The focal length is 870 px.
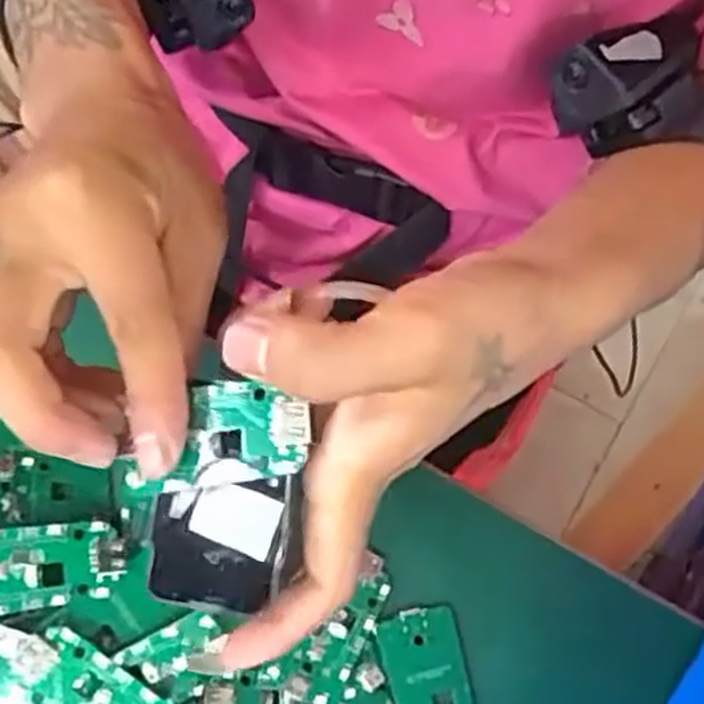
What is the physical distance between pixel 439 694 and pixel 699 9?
11.32 inches

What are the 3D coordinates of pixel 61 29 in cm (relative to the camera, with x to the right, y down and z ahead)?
(-10.5, -11.6, 32.9)

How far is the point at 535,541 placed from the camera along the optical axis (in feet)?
1.191

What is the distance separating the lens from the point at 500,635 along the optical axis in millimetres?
352

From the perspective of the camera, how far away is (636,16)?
342 mm

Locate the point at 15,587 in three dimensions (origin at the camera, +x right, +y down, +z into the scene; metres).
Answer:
(-0.125, 0.088, 0.320)

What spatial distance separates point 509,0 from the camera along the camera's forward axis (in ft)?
1.083

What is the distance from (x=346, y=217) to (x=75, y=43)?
6.43 inches

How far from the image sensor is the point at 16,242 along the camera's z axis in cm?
25.5

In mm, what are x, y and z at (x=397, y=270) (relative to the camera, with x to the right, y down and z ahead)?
(24, -41, 453)

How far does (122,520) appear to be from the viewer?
1.188 feet

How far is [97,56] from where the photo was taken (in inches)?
12.60

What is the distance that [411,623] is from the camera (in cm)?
34.9

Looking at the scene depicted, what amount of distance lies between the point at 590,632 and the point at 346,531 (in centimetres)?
15.3

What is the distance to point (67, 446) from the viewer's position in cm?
25.0
